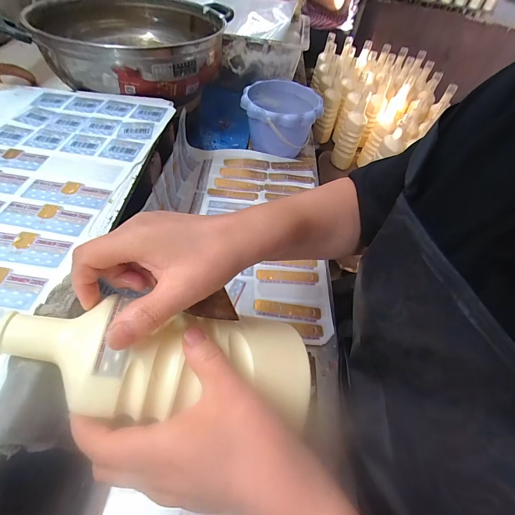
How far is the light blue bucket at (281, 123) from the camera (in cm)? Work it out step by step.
Opposite edges: (240, 105), (323, 105)
True size ~ 17.3 cm
Size in pixels = 323 - 240 = 83 px
Focal length ~ 300 px
Distance from the camera = focal length * true size / size in pixels = 300 * 17.3 / 83 = 62.5 cm
